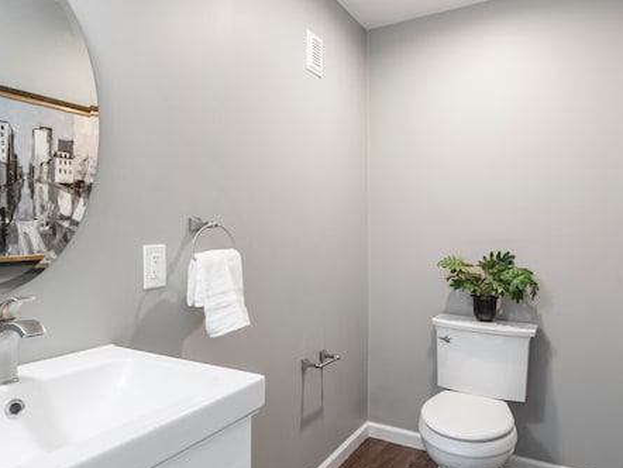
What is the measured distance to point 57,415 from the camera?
1052mm

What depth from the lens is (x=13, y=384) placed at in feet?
3.26

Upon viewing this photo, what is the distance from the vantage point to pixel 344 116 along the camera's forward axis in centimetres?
265

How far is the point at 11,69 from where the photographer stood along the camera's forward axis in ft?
3.63

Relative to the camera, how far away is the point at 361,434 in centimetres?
285

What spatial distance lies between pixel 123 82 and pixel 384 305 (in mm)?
1981

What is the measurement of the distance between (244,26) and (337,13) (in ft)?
2.94

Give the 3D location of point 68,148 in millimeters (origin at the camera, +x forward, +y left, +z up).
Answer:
(1222, 609, 214)

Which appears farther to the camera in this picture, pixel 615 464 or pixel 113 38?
pixel 615 464

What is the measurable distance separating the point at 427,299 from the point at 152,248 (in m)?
1.72

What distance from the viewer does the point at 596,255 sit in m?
2.38

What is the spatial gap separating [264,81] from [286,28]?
320 millimetres

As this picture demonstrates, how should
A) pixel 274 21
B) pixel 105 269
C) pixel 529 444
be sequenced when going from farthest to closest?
1. pixel 529 444
2. pixel 274 21
3. pixel 105 269

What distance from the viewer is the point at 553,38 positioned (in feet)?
8.07

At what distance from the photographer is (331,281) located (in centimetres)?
252

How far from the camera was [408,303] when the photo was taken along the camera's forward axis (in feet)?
9.24

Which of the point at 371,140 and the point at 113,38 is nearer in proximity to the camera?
the point at 113,38

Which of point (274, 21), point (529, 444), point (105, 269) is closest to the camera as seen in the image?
point (105, 269)

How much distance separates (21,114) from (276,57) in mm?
1172

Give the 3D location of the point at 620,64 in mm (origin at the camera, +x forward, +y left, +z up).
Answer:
(2319, -1407, 775)

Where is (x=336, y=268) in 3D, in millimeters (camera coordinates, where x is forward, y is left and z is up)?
(2563, -124, -176)

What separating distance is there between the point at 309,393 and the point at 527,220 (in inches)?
53.8

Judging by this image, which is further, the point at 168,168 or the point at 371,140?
the point at 371,140
